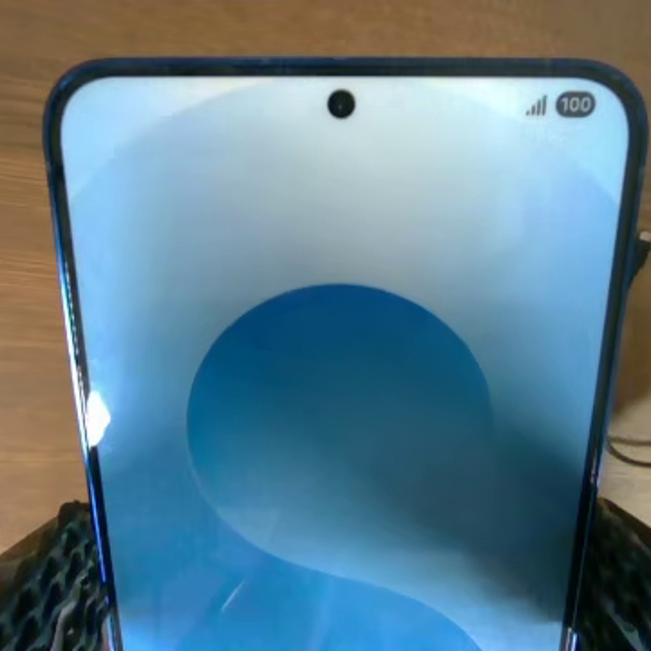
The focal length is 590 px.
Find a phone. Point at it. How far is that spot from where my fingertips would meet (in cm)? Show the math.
Where the fingertips would meet: at (340, 534), depth ≈ 9.5 cm
Phone: at (348, 219), depth ≈ 7.6 cm
Ahead = object depth − fingertip depth = 7.6 − 9.5 = -1.9 cm
Right of the fingertips ≈ 0.1 cm
Down from the fingertips ≈ -4.8 cm
Distance = √(ahead² + right² + down²) = √((-1.9)² + 0.1² + (-4.8)²) = 5.2 cm
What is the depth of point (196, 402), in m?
0.083
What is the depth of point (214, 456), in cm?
8.5
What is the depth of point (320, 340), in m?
0.080
